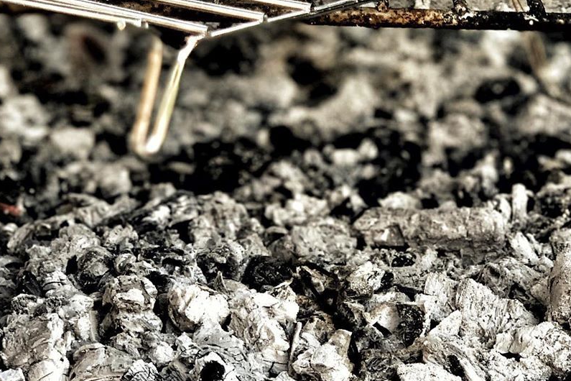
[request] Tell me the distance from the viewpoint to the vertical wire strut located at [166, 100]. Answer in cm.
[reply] Around 46.3 cm
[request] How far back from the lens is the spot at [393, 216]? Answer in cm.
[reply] Around 60.9 cm
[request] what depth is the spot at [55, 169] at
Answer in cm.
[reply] Around 68.5 cm
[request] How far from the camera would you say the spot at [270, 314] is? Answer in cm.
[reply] Around 52.7 cm
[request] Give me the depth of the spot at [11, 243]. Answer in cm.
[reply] Around 58.5 cm
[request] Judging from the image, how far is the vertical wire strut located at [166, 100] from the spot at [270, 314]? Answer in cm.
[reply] Around 11.4 cm
